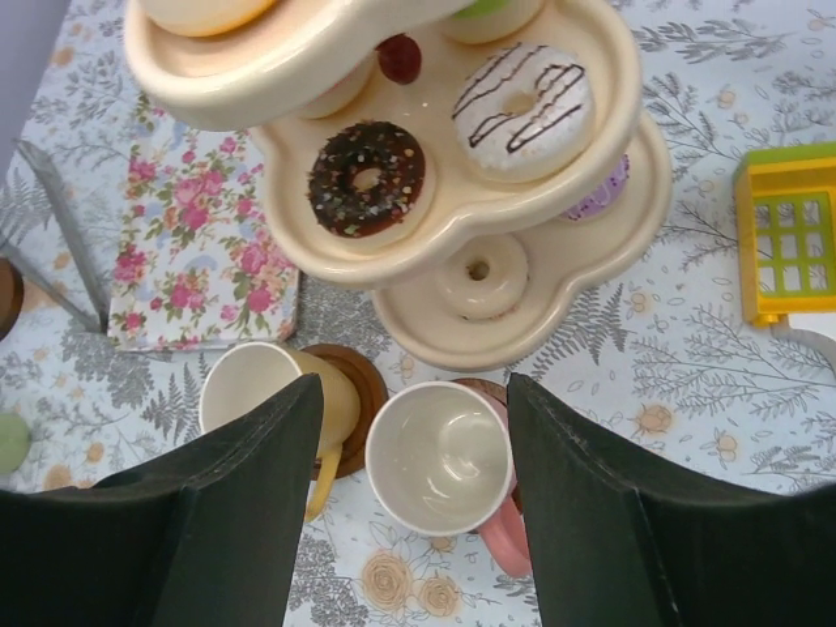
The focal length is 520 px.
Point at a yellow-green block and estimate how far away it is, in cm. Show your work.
Position in the image: (790, 235)
Opposite edges: (785, 148), (785, 321)
Size in the image = 321 − 148 = 173 px
True size ≈ 10.9 cm
Depth = focal length × true size / size in the image = 520 × 10.9 / 173 = 32.8 cm
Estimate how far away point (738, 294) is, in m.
0.341
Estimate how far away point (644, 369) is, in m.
0.352
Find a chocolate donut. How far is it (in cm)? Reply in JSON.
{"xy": [367, 178], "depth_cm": 27.0}
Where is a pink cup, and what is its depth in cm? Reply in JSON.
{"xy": [442, 457], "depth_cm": 37.7}
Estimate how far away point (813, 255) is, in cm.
33.1
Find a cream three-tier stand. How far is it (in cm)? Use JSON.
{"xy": [451, 216], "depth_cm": 25.3}
